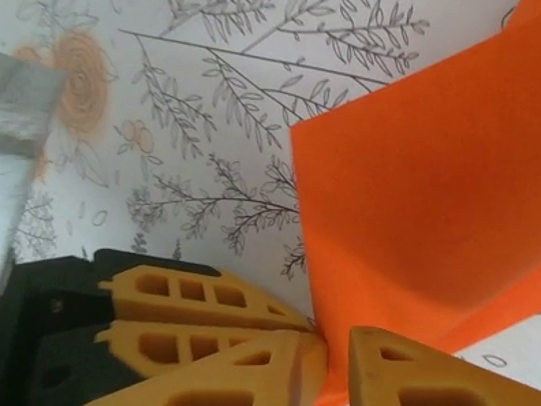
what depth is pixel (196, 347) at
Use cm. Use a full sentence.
The photo places pixel (196, 347) at a depth of 14.4 cm.
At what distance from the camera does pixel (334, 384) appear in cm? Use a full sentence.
Looking through the camera, pixel (334, 384) is about 16.2 cm away.
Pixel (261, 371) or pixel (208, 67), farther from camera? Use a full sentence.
Looking at pixel (261, 371) and pixel (208, 67), the one further back is pixel (208, 67).
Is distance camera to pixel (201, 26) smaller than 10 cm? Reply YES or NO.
NO
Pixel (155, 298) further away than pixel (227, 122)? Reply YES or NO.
NO
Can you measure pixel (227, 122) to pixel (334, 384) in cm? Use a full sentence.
The actual distance between pixel (227, 122) and pixel (334, 384) is close to 8.8 cm.
